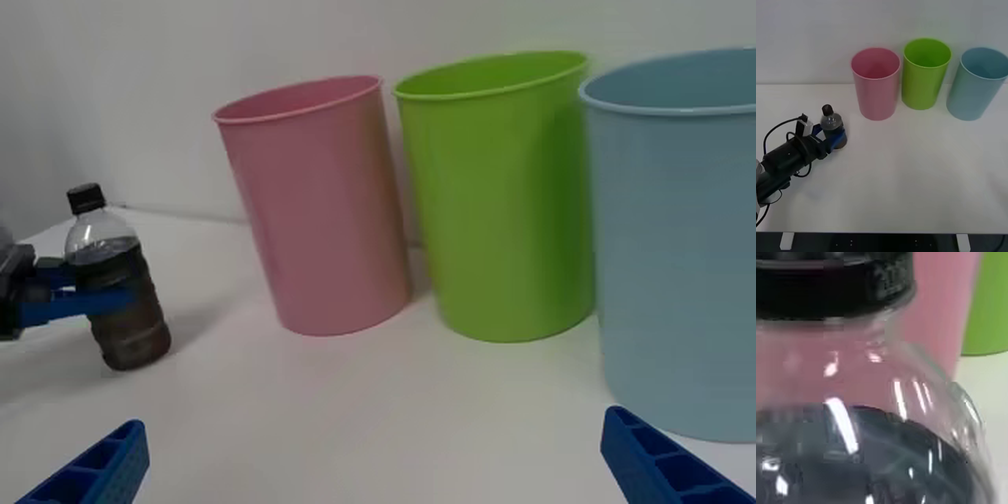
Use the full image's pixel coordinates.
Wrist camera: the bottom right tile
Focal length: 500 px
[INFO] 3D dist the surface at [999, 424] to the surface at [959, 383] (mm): 54
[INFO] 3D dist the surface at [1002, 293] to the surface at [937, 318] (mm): 156
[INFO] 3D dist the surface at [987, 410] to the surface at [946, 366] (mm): 82
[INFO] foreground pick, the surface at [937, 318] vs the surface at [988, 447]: surface at [937, 318]
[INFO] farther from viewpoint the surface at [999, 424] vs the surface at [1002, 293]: surface at [1002, 293]
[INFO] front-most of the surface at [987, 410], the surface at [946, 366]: surface at [946, 366]
